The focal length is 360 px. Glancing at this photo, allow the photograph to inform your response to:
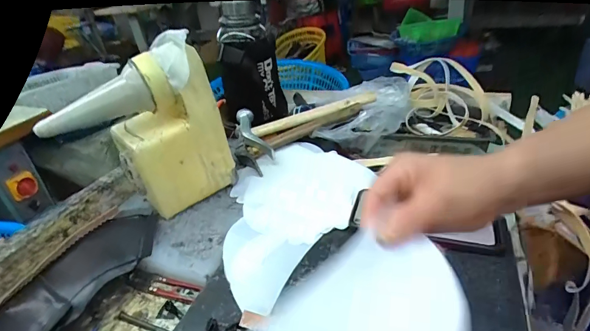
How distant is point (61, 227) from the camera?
45.0 cm

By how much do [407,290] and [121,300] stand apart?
0.342 meters

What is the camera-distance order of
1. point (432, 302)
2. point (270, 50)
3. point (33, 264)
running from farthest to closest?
1. point (270, 50)
2. point (33, 264)
3. point (432, 302)

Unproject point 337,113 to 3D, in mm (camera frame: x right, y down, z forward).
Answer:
(70, -85, 588)

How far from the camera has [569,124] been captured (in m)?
0.306

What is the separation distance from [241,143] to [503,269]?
41.5 cm

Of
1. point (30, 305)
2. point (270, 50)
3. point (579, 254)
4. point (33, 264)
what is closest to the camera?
point (30, 305)

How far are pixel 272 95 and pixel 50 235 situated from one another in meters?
0.427

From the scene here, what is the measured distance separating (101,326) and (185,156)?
8.35 inches

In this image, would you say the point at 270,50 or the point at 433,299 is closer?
the point at 433,299

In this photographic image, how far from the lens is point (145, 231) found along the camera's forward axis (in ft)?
1.482

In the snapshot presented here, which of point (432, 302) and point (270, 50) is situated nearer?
point (432, 302)

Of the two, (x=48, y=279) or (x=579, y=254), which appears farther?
(x=579, y=254)

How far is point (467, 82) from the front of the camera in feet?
1.976

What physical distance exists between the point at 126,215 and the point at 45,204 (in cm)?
84.9

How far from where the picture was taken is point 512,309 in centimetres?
32.5

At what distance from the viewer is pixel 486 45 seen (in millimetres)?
2264

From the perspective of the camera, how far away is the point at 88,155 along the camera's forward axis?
1.276 meters

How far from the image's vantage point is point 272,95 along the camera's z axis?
698 mm

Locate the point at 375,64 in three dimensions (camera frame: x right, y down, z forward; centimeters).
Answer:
(48.4, -61.1, 215.4)

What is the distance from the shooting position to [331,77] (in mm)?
1279

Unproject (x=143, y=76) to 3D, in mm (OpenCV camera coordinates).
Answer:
(-180, -106, 425)

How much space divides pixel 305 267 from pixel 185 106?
248 millimetres
